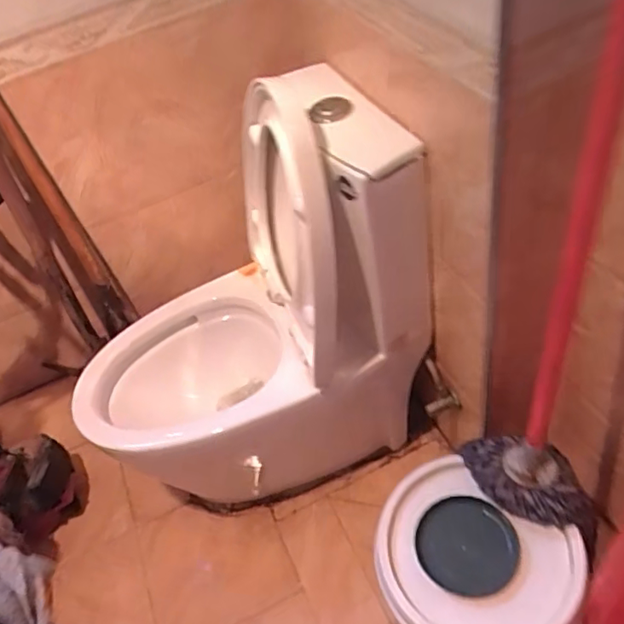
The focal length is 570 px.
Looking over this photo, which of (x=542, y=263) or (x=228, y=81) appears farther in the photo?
(x=228, y=81)

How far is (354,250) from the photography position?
0.902 meters

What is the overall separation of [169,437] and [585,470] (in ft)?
2.722

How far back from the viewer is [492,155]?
664 mm

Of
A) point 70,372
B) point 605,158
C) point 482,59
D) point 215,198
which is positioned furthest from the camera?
point 70,372

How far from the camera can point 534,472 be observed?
0.840 m

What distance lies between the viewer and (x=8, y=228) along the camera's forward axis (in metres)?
1.309

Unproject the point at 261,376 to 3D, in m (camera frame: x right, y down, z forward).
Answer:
(-0.112, 0.142, 1.249)

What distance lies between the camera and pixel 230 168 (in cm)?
114.7

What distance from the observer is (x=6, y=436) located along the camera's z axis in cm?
171.9

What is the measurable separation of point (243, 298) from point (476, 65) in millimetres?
729

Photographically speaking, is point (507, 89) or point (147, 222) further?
point (147, 222)

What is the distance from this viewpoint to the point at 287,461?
4.227 feet

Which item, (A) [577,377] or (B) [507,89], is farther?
(A) [577,377]

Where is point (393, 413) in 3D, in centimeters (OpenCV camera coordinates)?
(17.6, 21.8, 122.1)

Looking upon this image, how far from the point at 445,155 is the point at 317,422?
681 millimetres

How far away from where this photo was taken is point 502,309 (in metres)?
0.844

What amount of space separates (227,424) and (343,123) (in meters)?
0.556

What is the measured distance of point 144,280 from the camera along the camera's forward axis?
4.266 ft

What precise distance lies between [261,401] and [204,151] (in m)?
0.492

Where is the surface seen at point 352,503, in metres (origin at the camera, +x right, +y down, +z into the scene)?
(0.094, 0.443, 1.309)

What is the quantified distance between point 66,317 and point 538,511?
4.354 ft

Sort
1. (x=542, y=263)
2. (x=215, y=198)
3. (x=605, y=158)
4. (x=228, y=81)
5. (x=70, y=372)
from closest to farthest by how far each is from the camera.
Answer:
(x=605, y=158)
(x=542, y=263)
(x=228, y=81)
(x=215, y=198)
(x=70, y=372)
